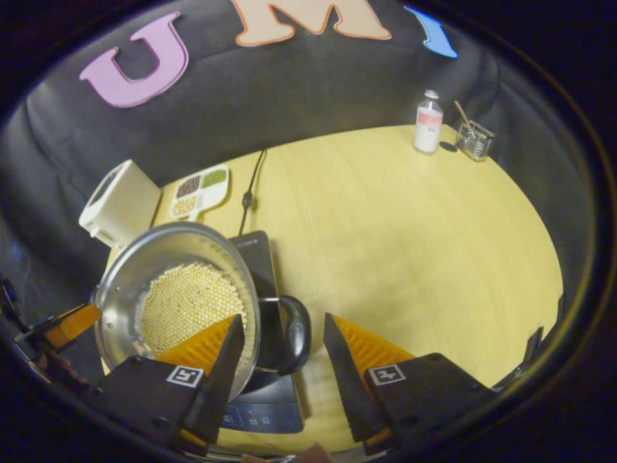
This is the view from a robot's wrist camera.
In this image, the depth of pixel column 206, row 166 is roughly 50.7 centimeters.
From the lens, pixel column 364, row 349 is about 9.8 centimeters away.
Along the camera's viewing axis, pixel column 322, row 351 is 23.4 centimeters out.
